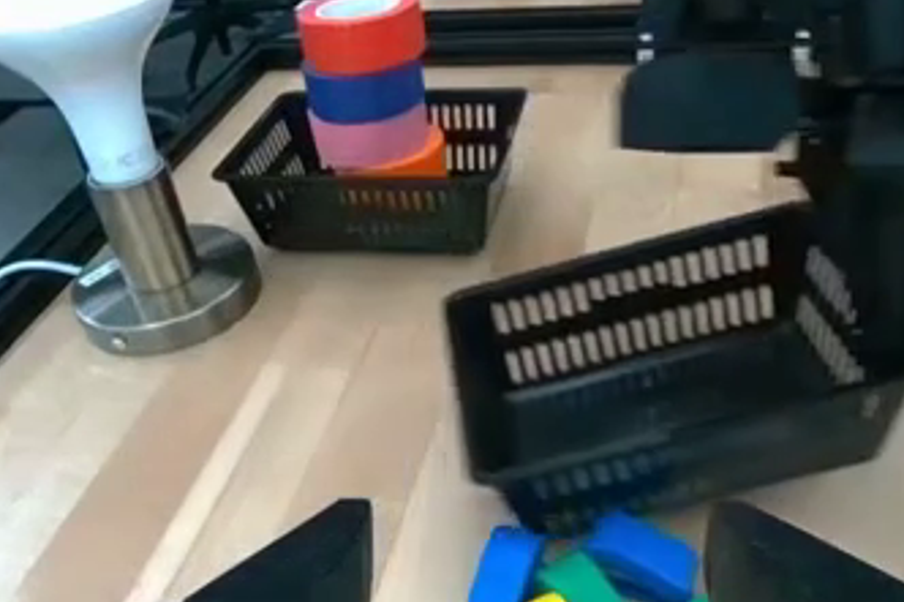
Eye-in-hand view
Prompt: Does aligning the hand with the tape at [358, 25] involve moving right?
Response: No.

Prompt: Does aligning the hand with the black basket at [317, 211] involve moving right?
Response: No.

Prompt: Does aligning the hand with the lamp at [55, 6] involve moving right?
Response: No.

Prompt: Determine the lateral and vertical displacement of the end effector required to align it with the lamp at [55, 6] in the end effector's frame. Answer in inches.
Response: Left: 6.9 in / up: 3.1 in.

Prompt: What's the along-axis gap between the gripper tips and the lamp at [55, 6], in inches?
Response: 11.6 in.

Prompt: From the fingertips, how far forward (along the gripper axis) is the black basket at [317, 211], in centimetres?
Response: 39.1 cm.

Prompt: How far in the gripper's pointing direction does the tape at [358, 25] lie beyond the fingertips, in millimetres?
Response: 365 mm.

